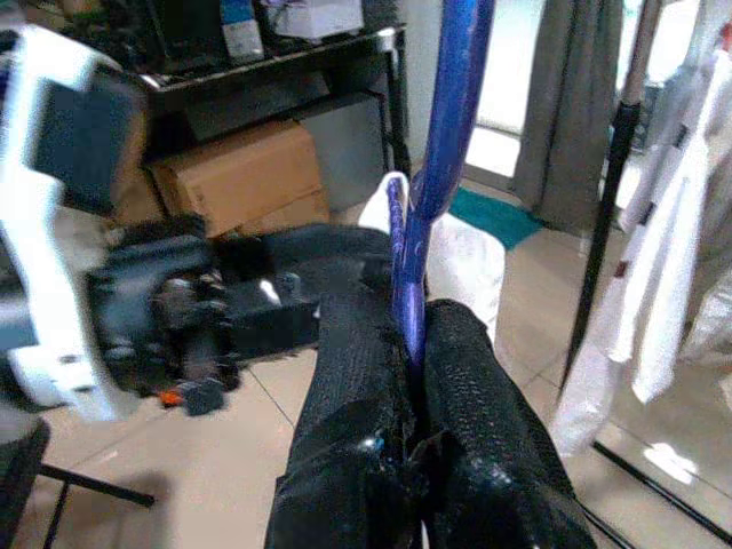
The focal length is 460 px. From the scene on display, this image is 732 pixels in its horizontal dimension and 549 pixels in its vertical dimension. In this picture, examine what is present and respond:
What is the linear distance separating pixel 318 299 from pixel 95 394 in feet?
0.228

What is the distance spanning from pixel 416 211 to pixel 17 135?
0.349 ft

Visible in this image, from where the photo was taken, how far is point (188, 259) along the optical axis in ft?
0.455

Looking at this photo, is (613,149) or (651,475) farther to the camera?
(651,475)

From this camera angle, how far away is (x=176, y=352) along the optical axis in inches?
5.53

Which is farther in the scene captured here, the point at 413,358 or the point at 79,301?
the point at 79,301

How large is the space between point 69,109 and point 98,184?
2.0 centimetres

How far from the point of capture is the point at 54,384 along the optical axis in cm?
13.2

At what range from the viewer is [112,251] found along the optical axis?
0.456ft

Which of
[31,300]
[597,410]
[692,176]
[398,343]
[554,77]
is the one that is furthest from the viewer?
[554,77]

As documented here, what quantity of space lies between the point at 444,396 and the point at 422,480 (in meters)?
0.011

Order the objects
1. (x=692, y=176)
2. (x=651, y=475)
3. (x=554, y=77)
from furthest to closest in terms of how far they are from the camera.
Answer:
1. (x=554, y=77)
2. (x=651, y=475)
3. (x=692, y=176)

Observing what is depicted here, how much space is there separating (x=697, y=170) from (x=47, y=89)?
457mm

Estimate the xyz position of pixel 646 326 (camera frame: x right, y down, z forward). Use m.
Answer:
(0.275, 0.057, 0.457)

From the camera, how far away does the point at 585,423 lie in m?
0.626

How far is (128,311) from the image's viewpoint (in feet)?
0.434

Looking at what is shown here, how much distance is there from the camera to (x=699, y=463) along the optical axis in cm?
90.4

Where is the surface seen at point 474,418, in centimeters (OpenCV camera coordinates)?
(1.4, 2.0, 6.1)

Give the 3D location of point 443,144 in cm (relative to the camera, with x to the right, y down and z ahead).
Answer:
(1.0, -1.7, 6.4)

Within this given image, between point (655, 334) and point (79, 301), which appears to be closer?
point (79, 301)

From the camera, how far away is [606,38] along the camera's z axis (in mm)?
1104

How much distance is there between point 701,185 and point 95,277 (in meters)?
0.459

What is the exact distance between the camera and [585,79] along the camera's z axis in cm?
115.6
